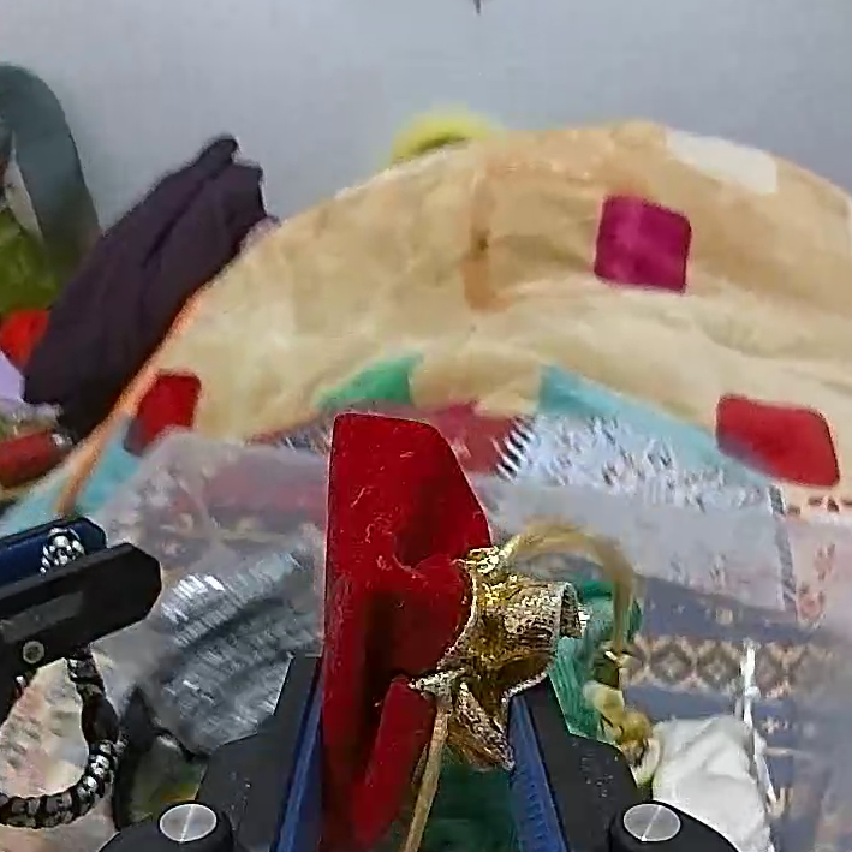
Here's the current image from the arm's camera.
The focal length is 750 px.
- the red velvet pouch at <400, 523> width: 2 centimeters.
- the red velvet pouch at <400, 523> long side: 6 centimeters.
